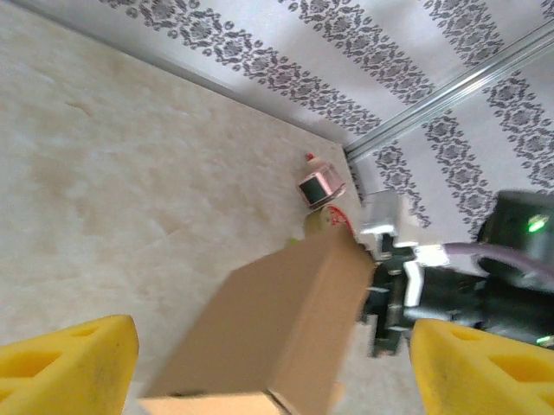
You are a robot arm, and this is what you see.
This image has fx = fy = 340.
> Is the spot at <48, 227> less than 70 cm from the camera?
yes
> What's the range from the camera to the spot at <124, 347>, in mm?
roughly 87 mm
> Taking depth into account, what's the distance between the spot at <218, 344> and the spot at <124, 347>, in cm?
roughly 17.9 cm
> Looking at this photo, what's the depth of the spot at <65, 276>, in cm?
roughly 30.5 cm
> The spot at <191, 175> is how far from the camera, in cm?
roughly 46.1 cm
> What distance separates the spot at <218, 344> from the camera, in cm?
roughly 25.4 cm
